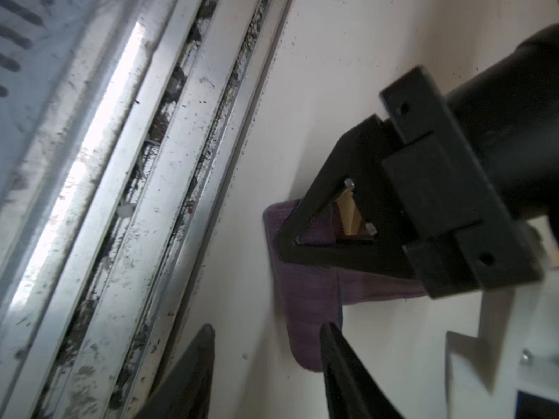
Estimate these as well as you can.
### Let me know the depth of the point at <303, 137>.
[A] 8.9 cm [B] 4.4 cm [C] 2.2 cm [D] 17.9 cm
[D]

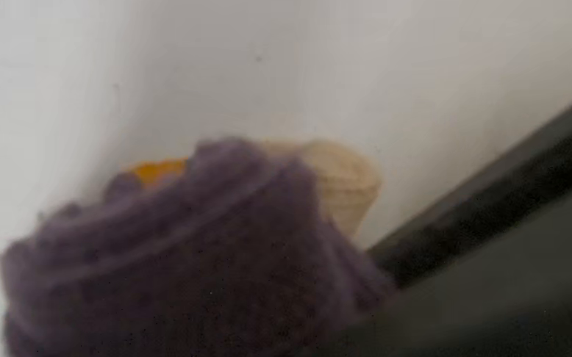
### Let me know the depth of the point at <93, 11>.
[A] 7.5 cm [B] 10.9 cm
[A]

